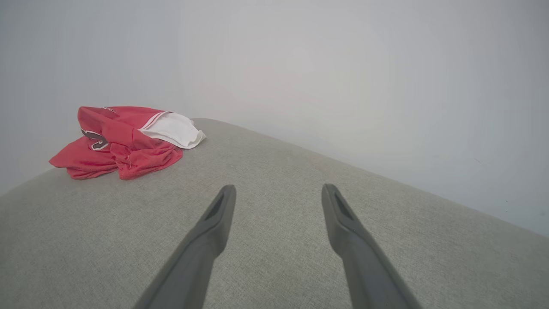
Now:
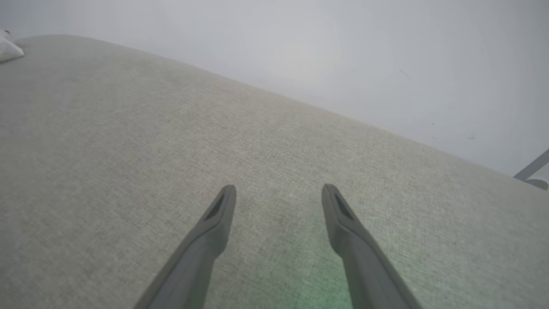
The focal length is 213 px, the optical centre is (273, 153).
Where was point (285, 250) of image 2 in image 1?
[457, 294]
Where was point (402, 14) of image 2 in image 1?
[481, 119]
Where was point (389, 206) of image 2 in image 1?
[510, 268]
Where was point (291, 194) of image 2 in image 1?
[443, 257]
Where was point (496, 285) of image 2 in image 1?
out of view
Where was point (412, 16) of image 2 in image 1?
[489, 120]
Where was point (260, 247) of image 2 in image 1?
[441, 291]
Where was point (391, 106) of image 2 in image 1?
[473, 183]
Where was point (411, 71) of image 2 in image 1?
[490, 158]
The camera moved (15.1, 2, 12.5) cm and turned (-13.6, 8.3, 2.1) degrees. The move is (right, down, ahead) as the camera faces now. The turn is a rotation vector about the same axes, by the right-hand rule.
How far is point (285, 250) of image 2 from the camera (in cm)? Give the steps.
Same point in image 1: (457, 294)
Lens distortion: too large to triangulate
Depth by eye ≈ 13.6 cm
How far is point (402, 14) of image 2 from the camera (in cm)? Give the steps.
Same point in image 1: (481, 119)
Lens distortion: too large to triangulate
Depth by eye ≈ 29.6 cm
